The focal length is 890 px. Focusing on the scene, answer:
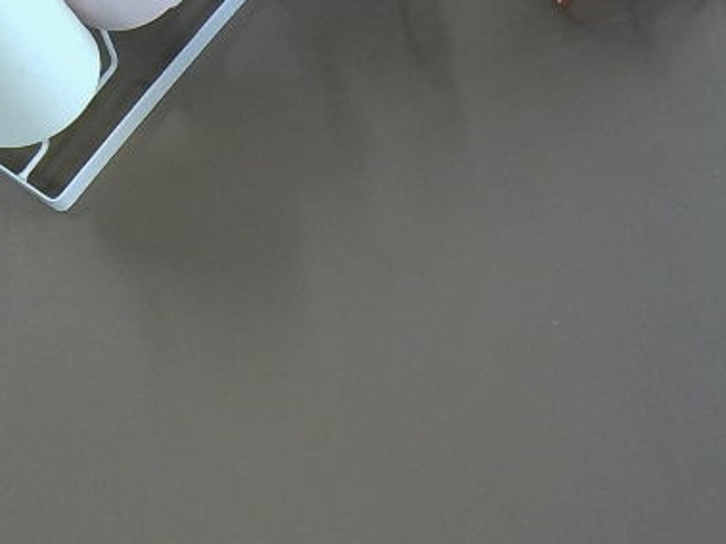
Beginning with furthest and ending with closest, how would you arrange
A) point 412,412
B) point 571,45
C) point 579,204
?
point 571,45 > point 579,204 > point 412,412

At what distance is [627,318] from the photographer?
458mm

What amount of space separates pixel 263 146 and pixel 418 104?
0.291 ft

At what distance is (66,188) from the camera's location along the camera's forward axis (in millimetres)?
482

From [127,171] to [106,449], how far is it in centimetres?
15.2

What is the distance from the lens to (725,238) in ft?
1.55

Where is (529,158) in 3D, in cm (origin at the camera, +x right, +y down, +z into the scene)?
(9.0, -6.1, 48.9)

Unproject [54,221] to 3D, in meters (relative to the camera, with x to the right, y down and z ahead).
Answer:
(-0.166, -0.027, 0.484)

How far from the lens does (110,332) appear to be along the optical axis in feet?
1.52

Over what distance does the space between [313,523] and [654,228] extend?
0.770ft

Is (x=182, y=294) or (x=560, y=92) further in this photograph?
(x=560, y=92)

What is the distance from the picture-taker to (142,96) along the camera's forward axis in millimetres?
503

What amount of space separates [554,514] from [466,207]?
166 millimetres

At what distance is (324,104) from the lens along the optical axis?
50.3 cm

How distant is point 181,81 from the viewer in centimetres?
50.9

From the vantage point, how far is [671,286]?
0.46 metres

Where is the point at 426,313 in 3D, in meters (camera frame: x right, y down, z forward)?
(0.033, 0.021, 0.462)

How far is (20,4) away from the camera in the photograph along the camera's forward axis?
1.198ft

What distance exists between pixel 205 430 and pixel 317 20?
9.47 inches

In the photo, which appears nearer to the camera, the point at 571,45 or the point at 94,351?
the point at 94,351

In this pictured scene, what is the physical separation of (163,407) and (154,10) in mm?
191

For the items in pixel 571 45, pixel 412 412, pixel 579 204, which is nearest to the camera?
pixel 412 412

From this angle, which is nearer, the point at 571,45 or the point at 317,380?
the point at 317,380
